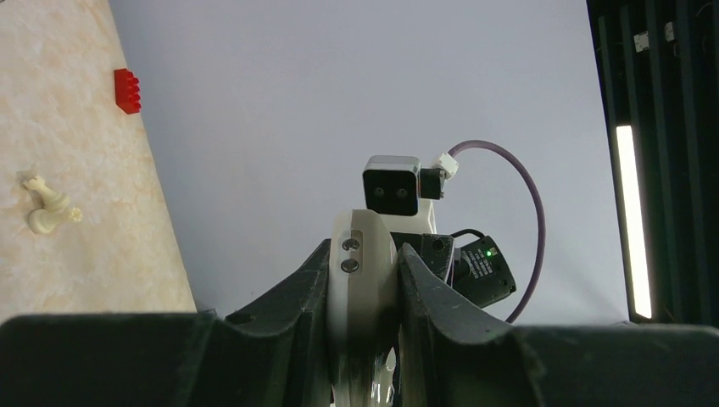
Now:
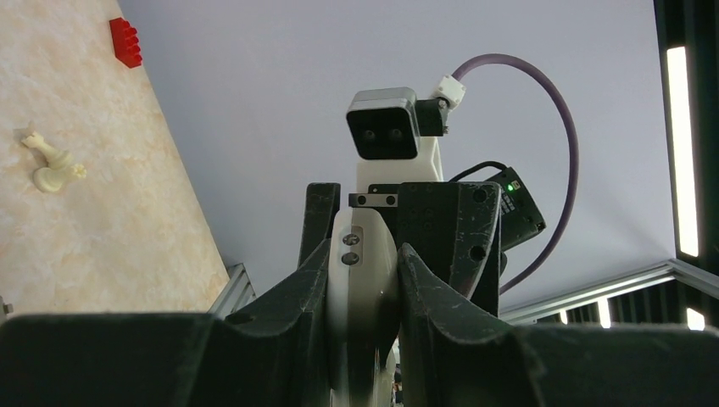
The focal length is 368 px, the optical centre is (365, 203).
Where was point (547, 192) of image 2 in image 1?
[513, 252]
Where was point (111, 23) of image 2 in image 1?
[116, 73]
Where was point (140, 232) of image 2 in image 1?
[120, 275]
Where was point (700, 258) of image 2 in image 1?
[653, 319]
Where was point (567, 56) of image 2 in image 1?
[531, 132]
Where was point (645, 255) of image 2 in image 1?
[602, 316]
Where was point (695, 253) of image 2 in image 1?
[648, 314]
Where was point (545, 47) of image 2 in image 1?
[512, 122]
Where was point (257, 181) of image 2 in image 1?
[238, 227]
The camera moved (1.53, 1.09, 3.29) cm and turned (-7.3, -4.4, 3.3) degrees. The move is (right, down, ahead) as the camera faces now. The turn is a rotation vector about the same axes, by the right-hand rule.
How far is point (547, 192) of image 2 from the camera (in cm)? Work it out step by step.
Match in image 1: (513, 252)
Lens distortion: small
Without the rotation = (513, 252) rotated by (7.3, 4.4, -3.3) degrees = (547, 196)
Shift in y = 196 - 192 = 4 px, too small to triangulate
Depth ≈ 76.7 cm
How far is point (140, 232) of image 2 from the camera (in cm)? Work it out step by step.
Match in image 1: (120, 275)
Lens distortion: small
Without the rotation = (120, 275) rotated by (7.3, 4.4, -3.3) degrees = (166, 237)
Shift in x = 166 - 140 = 26 px
Pixels from centre = 166 - 365 = -199 px
Depth = (focal length * move right - pixels from centre * move ahead) / shift = (368 * 1.53 - (-199) * 3.29) / 26 = (563.04 - (-654.71)) / 26 = 1217.75 / 26 = 46.8 cm
